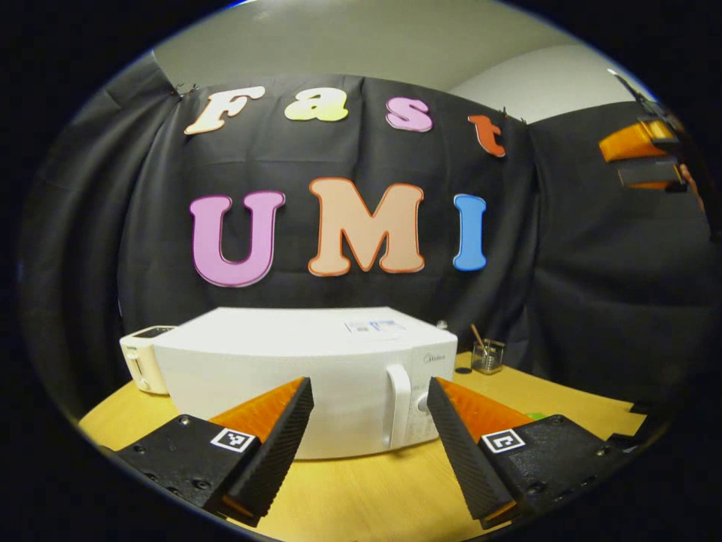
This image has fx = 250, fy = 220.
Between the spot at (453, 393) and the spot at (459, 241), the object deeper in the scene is the spot at (459, 241).
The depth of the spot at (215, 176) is 58.5 centimetres.
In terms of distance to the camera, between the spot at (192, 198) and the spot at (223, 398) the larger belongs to the spot at (192, 198).
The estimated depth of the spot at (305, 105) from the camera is 64.9 centimetres.
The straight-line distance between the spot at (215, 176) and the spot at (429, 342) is 74.9 centimetres.
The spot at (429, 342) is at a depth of 29.0 centimetres.
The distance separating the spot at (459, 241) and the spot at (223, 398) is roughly 76.5 centimetres.
